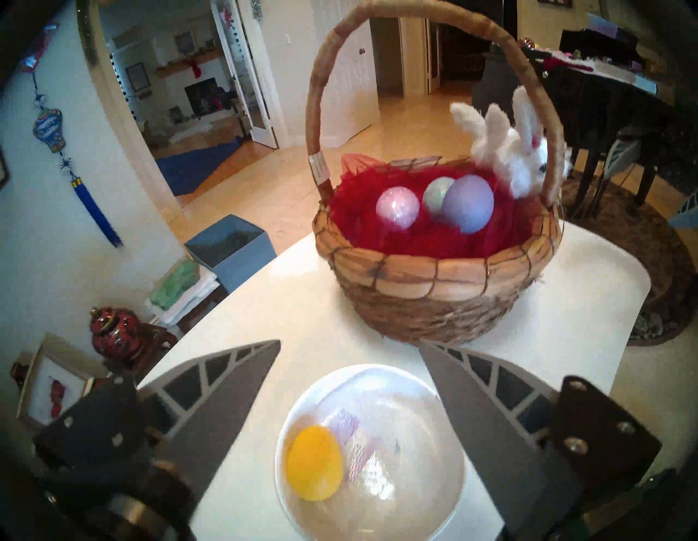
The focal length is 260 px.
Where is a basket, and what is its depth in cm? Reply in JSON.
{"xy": [410, 297], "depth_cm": 19.9}
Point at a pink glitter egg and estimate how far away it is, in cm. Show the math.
Location: (398, 205)
Endpoints: (381, 195), (415, 220)
Apparent span = √((415 − 381)² + (220 − 195)²) = 42 px
Real span ≈ 3.8 cm
Distance = focal length × real span / apparent span = 260 × 3.8 / 42 = 23.5 cm
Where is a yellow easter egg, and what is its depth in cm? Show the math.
Location: (313, 461)
Endpoints: (314, 425), (314, 501)
Apparent span = 501 − 425 = 76 px
Real span ≈ 5.3 cm
Distance = focal length × real span / apparent span = 260 × 5.3 / 76 = 18.1 cm
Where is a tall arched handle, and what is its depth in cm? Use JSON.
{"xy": [357, 19], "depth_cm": 15.9}
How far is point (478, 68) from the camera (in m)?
3.846
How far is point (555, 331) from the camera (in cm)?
26.7
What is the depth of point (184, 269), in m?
1.185
